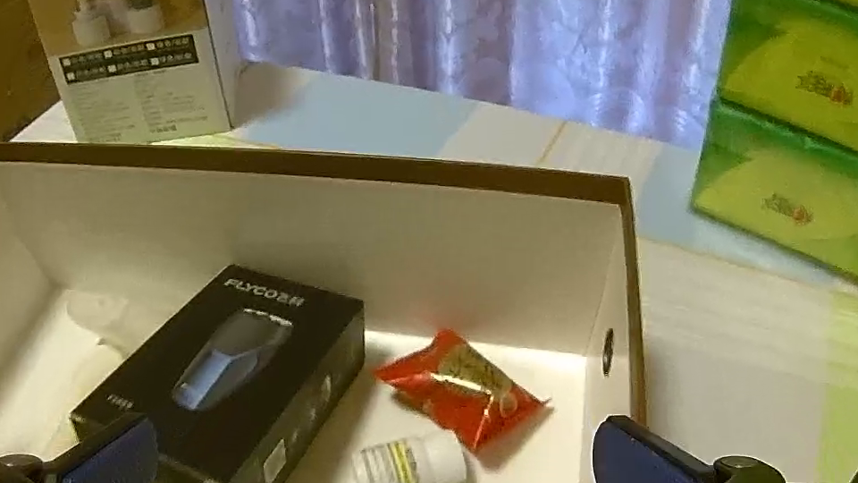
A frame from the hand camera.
Checking: how far is the white-lined cardboard box @ (523,260) from my camera right now?
=> 29.8 centimetres
Checking: how far is the red snack packet @ (449,377) from my camera right now?
=> 30.5 centimetres
Checking: how far is the black carton @ (250,366) from my camera right now?
=> 28.0 centimetres
